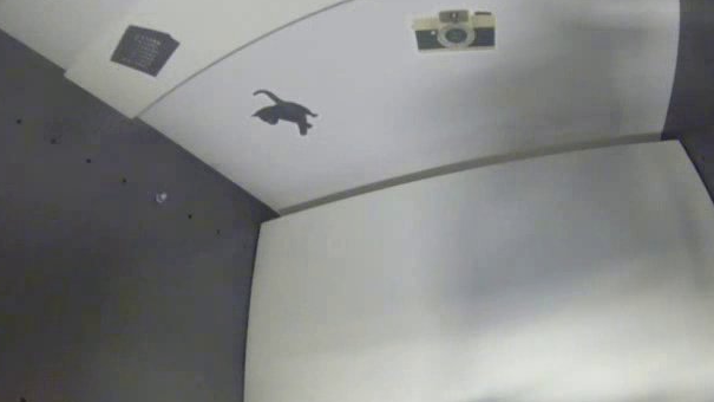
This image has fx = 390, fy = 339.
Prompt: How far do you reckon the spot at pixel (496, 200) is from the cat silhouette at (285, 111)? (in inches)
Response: 6.2in

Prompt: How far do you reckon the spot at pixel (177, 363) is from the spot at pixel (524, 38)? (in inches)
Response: 12.3in

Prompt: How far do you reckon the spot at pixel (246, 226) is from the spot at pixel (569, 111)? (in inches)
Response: 10.7in

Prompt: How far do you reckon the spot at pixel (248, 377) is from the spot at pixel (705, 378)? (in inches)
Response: 12.1in

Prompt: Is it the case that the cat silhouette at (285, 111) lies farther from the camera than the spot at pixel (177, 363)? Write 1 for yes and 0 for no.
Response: 1

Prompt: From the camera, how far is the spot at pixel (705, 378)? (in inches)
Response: 4.6in

